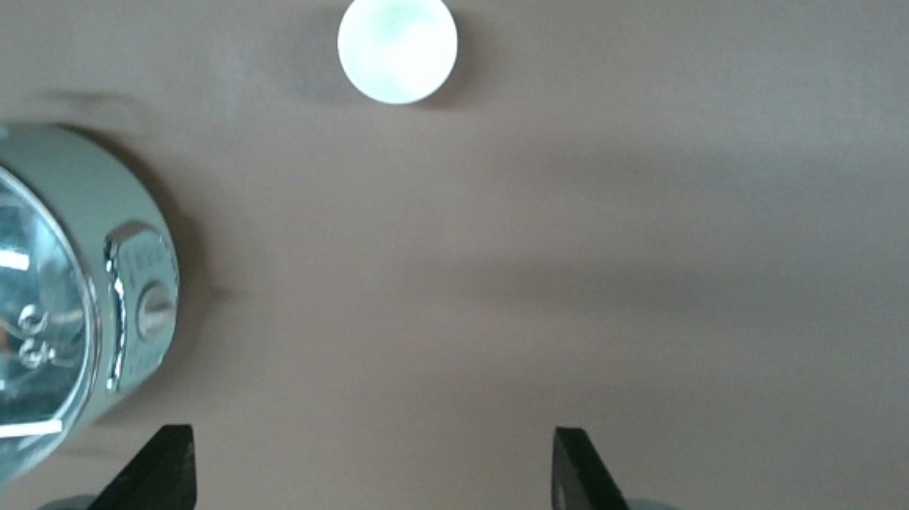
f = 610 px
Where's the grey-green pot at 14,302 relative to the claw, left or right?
Left
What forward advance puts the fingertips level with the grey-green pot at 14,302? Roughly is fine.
30 centimeters
